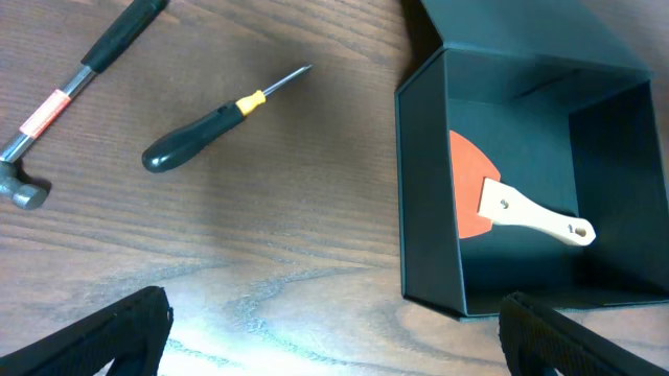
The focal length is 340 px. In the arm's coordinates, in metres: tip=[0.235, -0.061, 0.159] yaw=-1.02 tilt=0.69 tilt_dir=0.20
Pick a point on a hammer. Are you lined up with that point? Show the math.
Hammer: pixel (140, 19)
Spot straight below the gripper: (273, 272)
Error right in the picture ≈ -0.109 m
Error up in the picture ≈ 0.186 m
Picture right, in the arm's axes = (cos(yaw), sin(yaw)) = (cos(-1.02), sin(-1.02)) = (0.523, -0.852)
Picture up, in the arm's axes = (-sin(yaw), cos(yaw)) = (0.852, 0.523)
Move = error right × picture right + error up × picture up = -0.109 × (0.523, -0.852) + 0.186 × (0.852, 0.523) = (0.101, 0.190) m
New position = tip + move = (0.235, -0.061) + (0.101, 0.190) = (0.336, 0.129) m
Distance to move = √(0.101² + 0.190²) = 0.215 m
Lined up (within 0.02 m)? 0.215 ≥ 0.02, so no
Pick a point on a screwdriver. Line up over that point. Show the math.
Screwdriver: pixel (180, 145)
Spot straight below the gripper: (273, 272)
Error right in the picture ≈ -0.070 m
Error up in the picture ≈ 0.088 m
Picture right, in the arm's axes = (cos(yaw), sin(yaw)) = (cos(-1.02), sin(-1.02)) = (0.523, -0.852)
Picture up, in the arm's axes = (-sin(yaw), cos(yaw)) = (0.852, 0.523)
Move = error right × picture right + error up × picture up = -0.070 × (0.523, -0.852) + 0.088 × (0.852, 0.523) = (0.038, 0.106) m
New position = tip + move = (0.235, -0.061) + (0.038, 0.106) = (0.273, 0.045) m
Distance to move = √(0.038² + 0.106²) = 0.113 m
Already lined up (within 0.02 m)? 0.113 ≥ 0.02, so no
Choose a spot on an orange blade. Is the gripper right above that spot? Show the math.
Orange blade: pixel (475, 167)
Spot straight below the gripper: (273, 272)
Error right in the picture ≈ 0.172 m
Error up in the picture ≈ 0.090 m
Picture right, in the arm's axes = (cos(yaw), sin(yaw)) = (cos(-1.02), sin(-1.02)) = (0.523, -0.852)
Picture up, in the arm's axes = (-sin(yaw), cos(yaw)) = (0.852, 0.523)
Move = error right × picture right + error up × picture up = 0.172 × (0.523, -0.852) + 0.090 × (0.852, 0.523) = (0.167, -0.099) m
New position = tip + move = (0.235, -0.061) + (0.167, -0.099) = (0.402, -0.160) m
Distance to move = √(0.167² + (-0.099)²) = 0.194 m
Lined up (within 0.02 m)? 0.194 ≥ 0.02, so no
